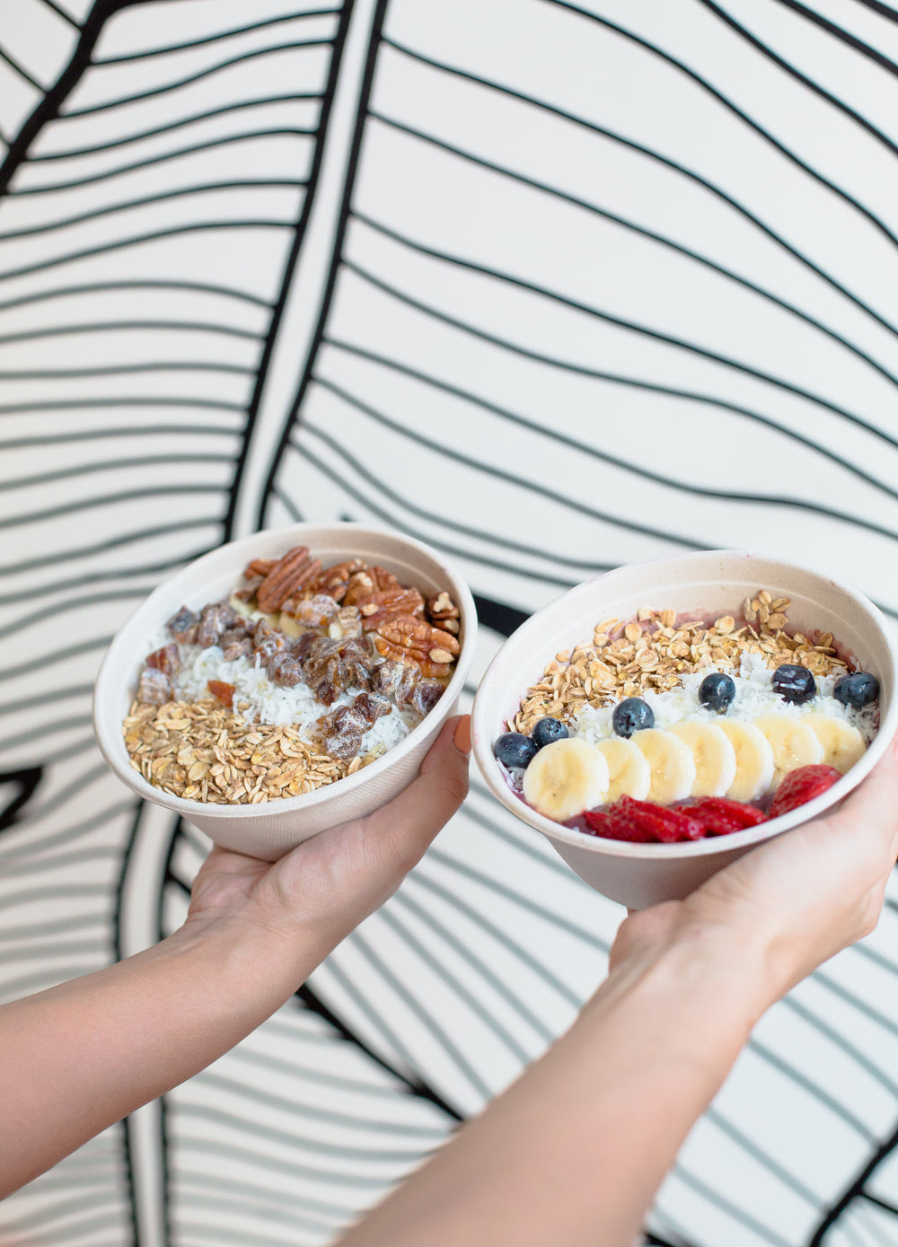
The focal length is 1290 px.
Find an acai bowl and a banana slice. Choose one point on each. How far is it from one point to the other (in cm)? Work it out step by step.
Acai bowl: at (273, 681), depth ~ 53.5 cm
Banana slice: at (567, 778), depth ~ 44.9 cm
Gap in the image plane ~ 11.8 cm
Depth gap = 53.5 - 44.9 = 8.6 cm
Distance = sqrt(gap in the image plane**2 + depth gap**2) = sqrt(11.8**2 + 8.6**2) = 14.6 cm
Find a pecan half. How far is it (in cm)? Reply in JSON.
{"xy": [418, 645], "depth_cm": 52.0}
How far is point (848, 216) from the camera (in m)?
0.548
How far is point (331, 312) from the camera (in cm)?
66.4
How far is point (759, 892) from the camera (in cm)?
39.5
